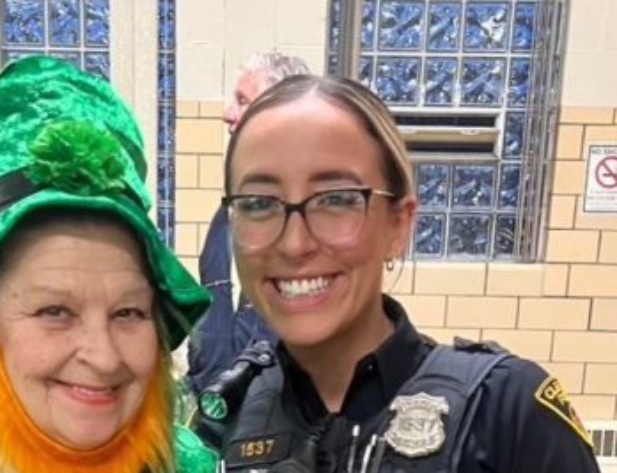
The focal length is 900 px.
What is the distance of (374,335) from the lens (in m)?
1.17

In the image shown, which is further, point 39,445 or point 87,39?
point 87,39

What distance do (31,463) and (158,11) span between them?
309cm

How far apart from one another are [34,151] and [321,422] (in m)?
0.49

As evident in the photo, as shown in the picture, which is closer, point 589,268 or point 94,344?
point 94,344

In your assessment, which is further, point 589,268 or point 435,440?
point 589,268

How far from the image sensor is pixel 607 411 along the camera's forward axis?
4.16 metres

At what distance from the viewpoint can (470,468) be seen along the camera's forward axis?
1.08 m

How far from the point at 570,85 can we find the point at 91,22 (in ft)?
6.78

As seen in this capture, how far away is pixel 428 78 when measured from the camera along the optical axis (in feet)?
13.5

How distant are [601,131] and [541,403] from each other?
3150mm

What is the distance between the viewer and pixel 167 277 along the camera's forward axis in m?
1.09

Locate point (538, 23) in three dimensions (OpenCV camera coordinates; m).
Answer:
(0.97, -0.90, 4.08)

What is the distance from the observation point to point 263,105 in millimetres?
1141

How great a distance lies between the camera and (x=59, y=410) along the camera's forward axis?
1.02 m

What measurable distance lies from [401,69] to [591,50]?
2.54 feet

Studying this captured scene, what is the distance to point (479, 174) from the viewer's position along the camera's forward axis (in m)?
4.15

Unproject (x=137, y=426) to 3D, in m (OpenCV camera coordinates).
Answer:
(-0.22, 0.24, 1.11)

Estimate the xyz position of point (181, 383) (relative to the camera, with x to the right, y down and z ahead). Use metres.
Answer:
(-0.18, 0.20, 1.23)

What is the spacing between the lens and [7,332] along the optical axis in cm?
102

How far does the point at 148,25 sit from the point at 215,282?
1.80 metres
